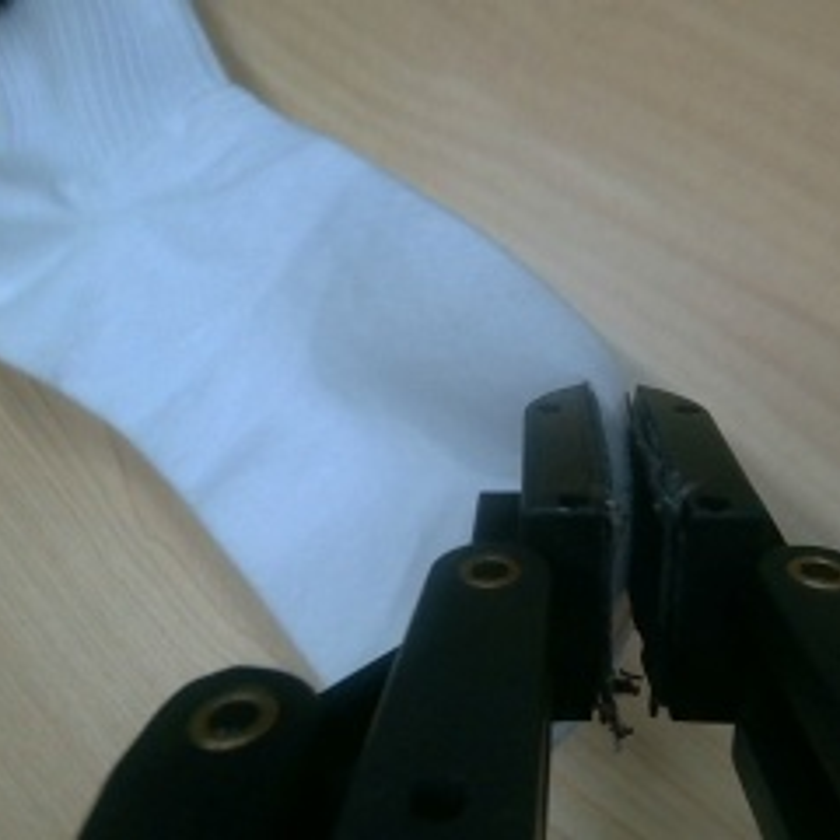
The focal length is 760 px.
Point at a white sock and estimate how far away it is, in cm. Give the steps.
Location: (208, 271)
Edges: (93, 410), (347, 150)
Apparent size = √((347 − 93)² + (410 − 150)²) = 363 px
Real size ≈ 9.2 cm
Depth = focal length × real size / apparent size = 760 × 9.2 / 363 = 19.3 cm
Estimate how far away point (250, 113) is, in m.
0.211
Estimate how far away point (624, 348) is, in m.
0.183
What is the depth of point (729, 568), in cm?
7.8
